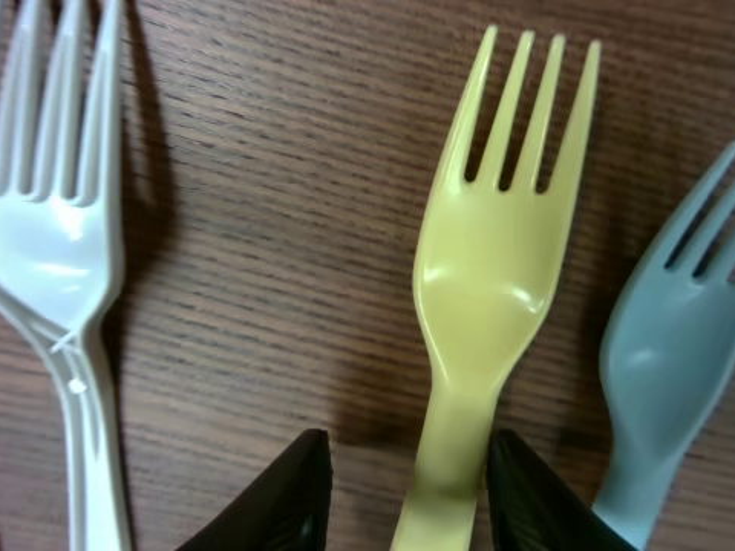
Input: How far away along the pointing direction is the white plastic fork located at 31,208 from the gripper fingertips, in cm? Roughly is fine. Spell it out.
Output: One centimetre.
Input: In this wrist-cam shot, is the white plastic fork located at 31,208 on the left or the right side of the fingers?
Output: Left.
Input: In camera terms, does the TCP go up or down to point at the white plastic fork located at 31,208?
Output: Up.
